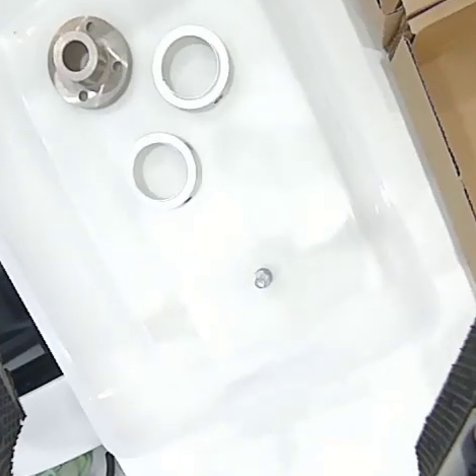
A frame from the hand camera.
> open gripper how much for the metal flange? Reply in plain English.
Looks like 51 mm.
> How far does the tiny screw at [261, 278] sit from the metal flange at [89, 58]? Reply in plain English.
Estimated: 174 mm.
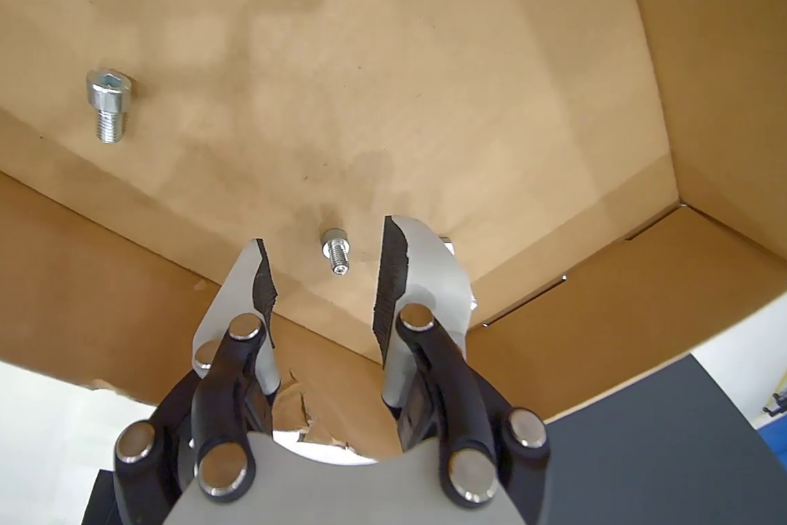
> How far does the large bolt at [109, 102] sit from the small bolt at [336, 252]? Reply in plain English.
Estimated: 93 mm.
